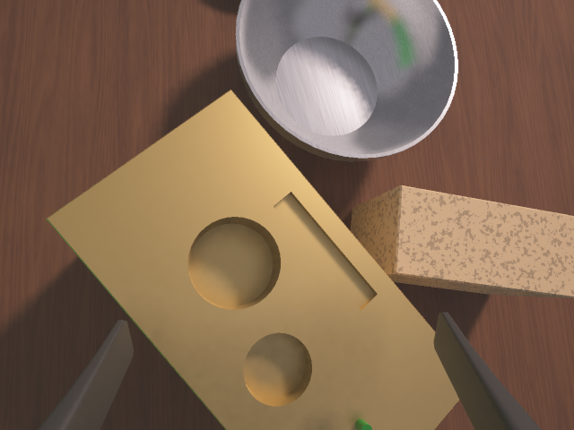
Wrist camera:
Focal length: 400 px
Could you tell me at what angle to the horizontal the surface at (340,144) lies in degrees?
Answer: 45
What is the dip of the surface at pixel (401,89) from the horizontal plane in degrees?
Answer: 47
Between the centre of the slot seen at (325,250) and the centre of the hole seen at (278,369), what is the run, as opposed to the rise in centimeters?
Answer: 5.4
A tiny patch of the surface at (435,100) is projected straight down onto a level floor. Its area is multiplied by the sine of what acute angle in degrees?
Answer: 17
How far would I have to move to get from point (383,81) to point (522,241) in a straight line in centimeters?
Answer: 13.8
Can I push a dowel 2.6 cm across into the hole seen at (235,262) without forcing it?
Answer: Yep.
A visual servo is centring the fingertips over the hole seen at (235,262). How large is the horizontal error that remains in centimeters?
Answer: 3.0
